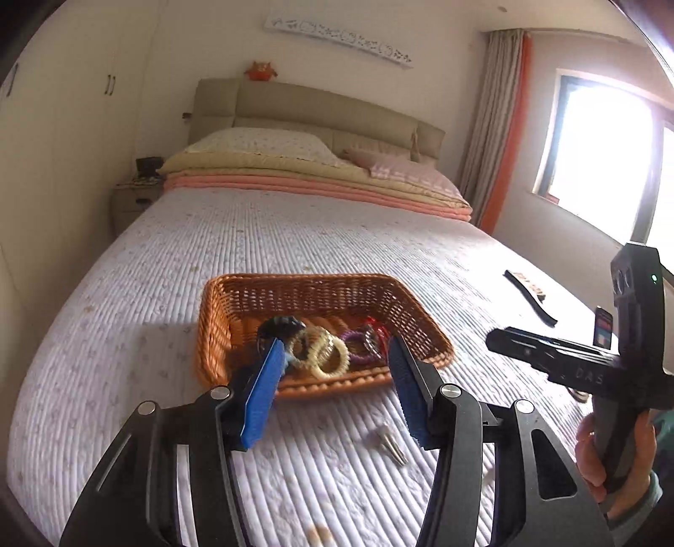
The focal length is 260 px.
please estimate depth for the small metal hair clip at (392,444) The small metal hair clip at (392,444) appears at a camera distance of 22.6 cm.
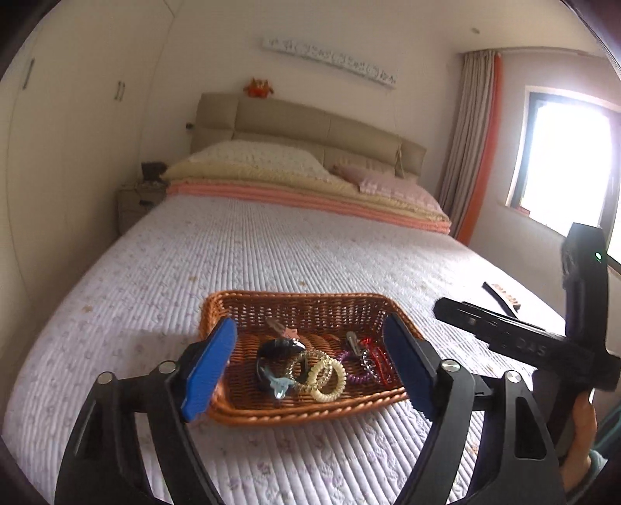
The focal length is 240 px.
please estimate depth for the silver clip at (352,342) The silver clip at (352,342) appears at a camera distance of 31.5 cm.
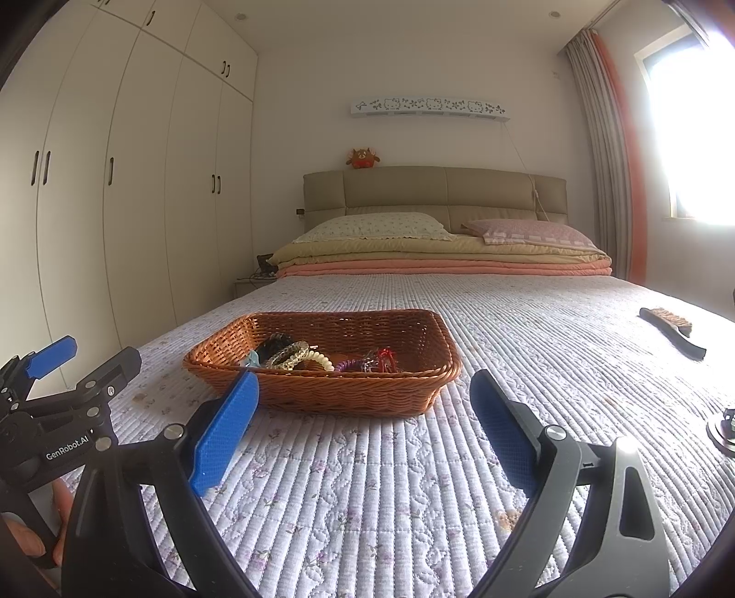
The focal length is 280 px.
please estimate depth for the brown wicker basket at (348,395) The brown wicker basket at (348,395) appears at a camera distance of 24.2 cm.
